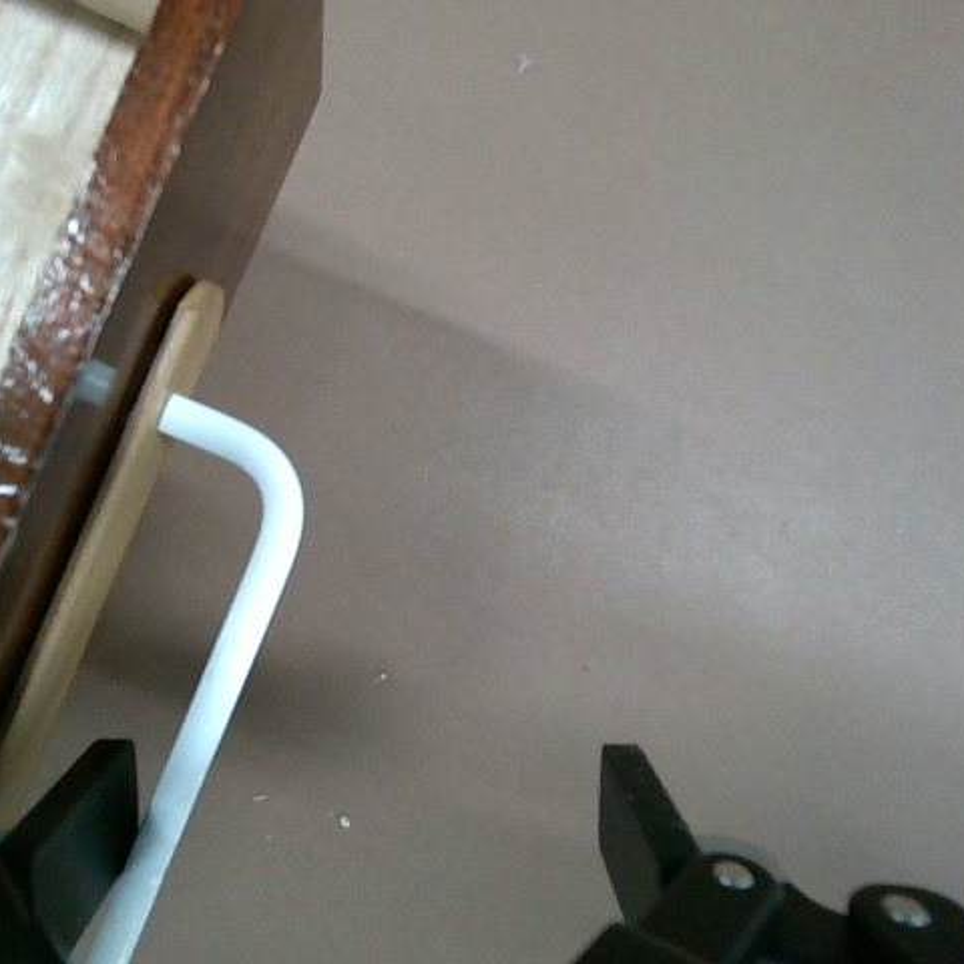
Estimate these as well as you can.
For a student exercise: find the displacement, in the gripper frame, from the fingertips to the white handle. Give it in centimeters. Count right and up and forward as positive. (-2.6, 7.6, -3.1)
